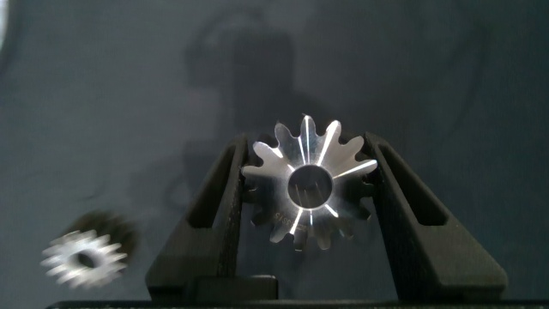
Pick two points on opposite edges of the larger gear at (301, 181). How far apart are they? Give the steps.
Actual size ≈ 4.0 cm
Edge pixels: (243, 169), (355, 193)
Apparent size = √((355 − 243)² + (193 − 169)²) = 115 px
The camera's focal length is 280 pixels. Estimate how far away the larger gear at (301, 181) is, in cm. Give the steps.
Depth = focal length × actual size ÷ apparent size = 280 × 4.0 ÷ 115 = 9.7 cm
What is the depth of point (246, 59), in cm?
16.1
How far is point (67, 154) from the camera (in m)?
0.168
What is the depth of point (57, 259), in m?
0.165
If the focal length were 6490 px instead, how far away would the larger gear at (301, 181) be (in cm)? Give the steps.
Depth = focal length × actual size ÷ apparent size = 6490 × 4.0 ÷ 115 = 225.7 cm
